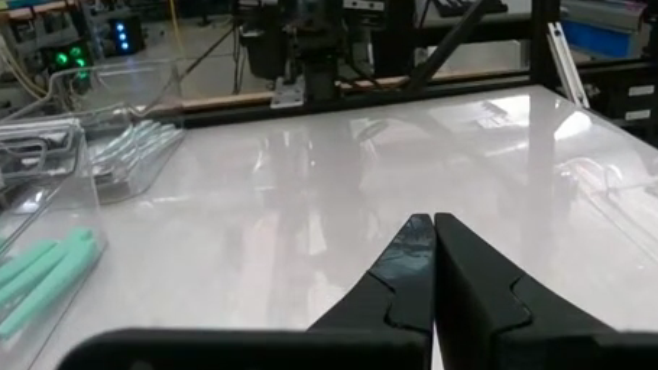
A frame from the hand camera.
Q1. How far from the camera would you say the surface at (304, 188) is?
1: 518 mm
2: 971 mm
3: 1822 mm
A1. 1

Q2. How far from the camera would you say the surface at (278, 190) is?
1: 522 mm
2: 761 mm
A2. 1

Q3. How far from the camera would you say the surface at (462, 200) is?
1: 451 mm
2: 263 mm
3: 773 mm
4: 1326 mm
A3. 1

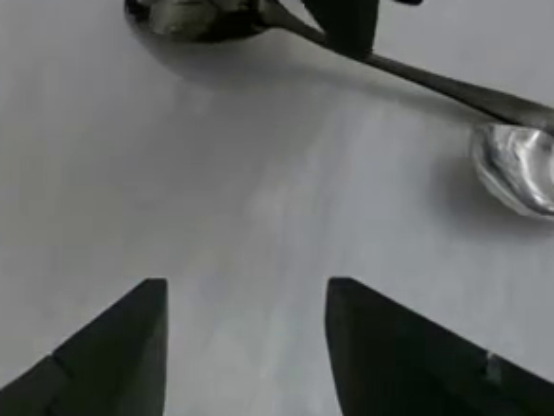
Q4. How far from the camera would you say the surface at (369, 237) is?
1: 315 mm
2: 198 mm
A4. 2

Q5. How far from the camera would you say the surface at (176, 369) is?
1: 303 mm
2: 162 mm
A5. 2

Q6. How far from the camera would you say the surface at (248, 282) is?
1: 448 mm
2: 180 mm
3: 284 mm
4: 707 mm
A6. 2

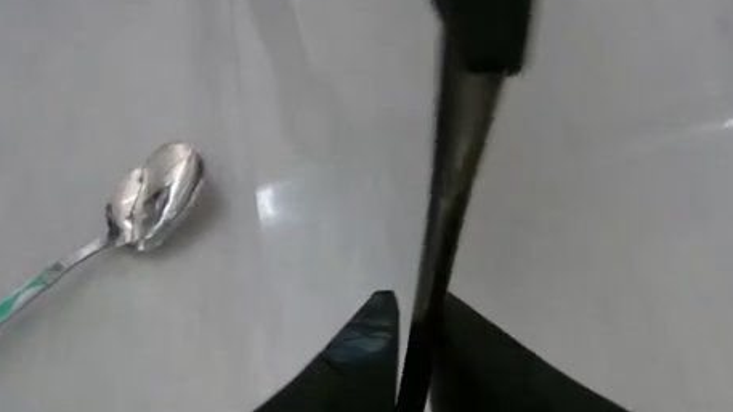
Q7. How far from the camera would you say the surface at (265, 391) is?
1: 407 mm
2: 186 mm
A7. 2

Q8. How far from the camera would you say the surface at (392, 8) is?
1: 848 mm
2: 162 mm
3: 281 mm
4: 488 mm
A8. 3

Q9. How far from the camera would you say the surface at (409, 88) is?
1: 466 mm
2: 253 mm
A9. 2

